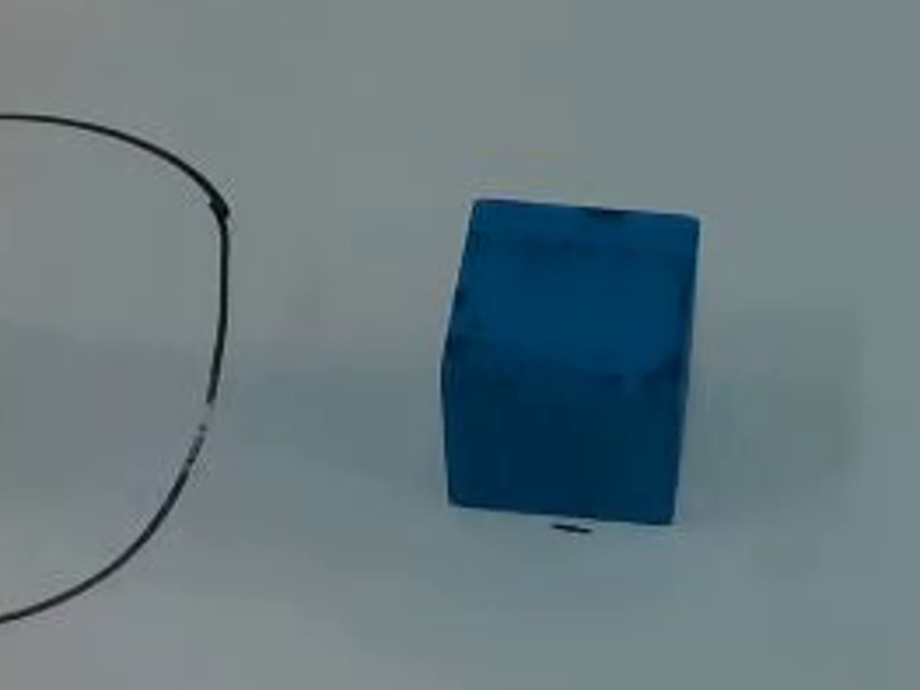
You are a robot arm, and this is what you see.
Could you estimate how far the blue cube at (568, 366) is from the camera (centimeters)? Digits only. 43.0
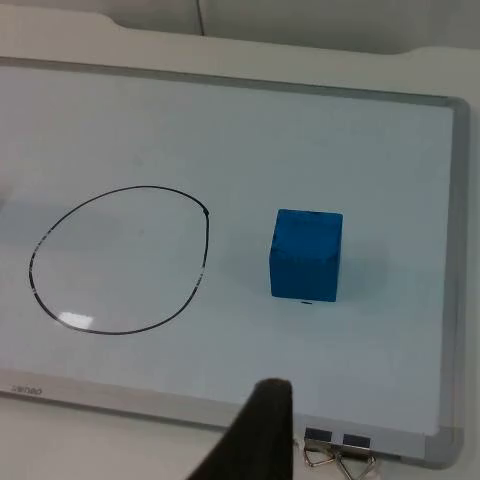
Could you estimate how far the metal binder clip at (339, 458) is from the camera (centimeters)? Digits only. 38.9
